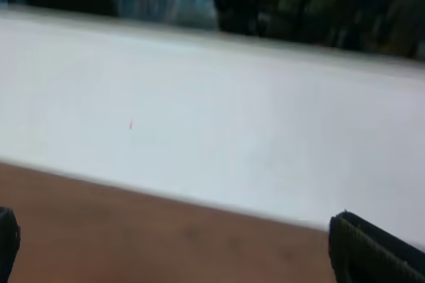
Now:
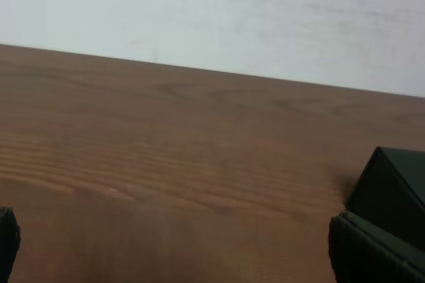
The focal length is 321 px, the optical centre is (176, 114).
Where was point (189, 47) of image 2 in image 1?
[214, 192]
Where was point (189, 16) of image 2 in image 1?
[214, 171]
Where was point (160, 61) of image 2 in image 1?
[190, 200]
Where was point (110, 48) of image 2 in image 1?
[150, 186]
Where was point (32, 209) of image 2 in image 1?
out of view
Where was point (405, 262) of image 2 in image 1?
on the gripper
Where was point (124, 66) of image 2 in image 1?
[160, 203]
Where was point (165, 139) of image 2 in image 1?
out of view
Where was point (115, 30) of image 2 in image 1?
[155, 175]
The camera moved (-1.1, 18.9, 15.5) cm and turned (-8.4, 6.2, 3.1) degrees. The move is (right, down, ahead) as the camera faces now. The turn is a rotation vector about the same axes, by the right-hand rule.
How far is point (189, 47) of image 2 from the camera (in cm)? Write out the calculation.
Same point in image 1: (214, 192)
Lens distortion: small
Without the rotation = (214, 192) rotated by (8.4, -6.2, -3.1) degrees = (181, 142)
Parallax in y = 142 - 47 = 95 px
Pixels from centre = 142 - 114 = 28 px
Depth = (focal length * move down - pixels from centre * move ahead) / parallax = (321 * 18.9 - 28 * 15.5) / 95 = (6066.9 - 434) / 95 = 5632.9 / 95 = 59.3 cm
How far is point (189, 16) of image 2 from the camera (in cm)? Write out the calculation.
Same point in image 1: (214, 171)
Lens distortion: small
Without the rotation = (214, 171) rotated by (8.4, -6.2, -3.1) degrees = (180, 122)
Parallax in y = 122 - 16 = 106 px
Pixels from centre = 122 - 114 = 8 px
Depth = (focal length * move down - pixels from centre * move ahead) / parallax = (321 * 18.9 - 8 * 15.5) / 106 = (6066.9 - 124) / 106 = 5942.9 / 106 = 56.1 cm
